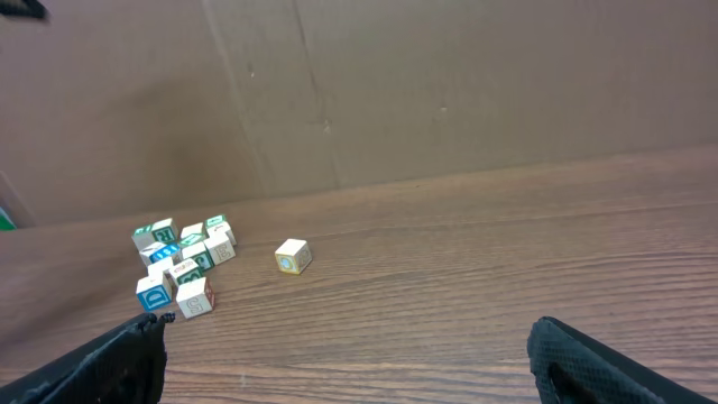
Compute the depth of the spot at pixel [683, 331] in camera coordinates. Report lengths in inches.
10.7 inches.
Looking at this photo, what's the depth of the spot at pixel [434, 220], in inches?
19.3 inches.
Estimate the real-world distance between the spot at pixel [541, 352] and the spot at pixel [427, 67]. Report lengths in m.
0.512 meters.
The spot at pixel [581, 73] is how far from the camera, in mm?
514 millimeters.
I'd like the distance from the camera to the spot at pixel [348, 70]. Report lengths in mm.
560 millimeters.
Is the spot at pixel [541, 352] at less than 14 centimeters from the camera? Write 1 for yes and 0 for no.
1
